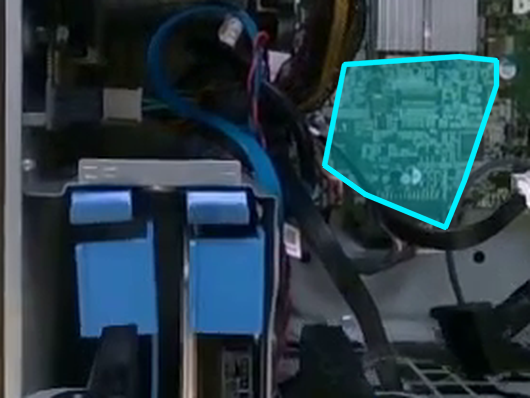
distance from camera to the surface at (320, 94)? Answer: approximately 10.9 inches
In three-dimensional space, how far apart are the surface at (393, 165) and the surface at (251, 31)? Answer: approximately 4.9 inches
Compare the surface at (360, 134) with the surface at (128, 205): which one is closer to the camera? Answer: the surface at (128, 205)
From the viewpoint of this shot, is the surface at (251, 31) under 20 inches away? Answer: yes
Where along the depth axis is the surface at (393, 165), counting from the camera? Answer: approximately 13.8 inches
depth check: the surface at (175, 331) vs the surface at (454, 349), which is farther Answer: the surface at (454, 349)
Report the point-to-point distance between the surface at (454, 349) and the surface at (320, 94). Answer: approximately 5.4 inches
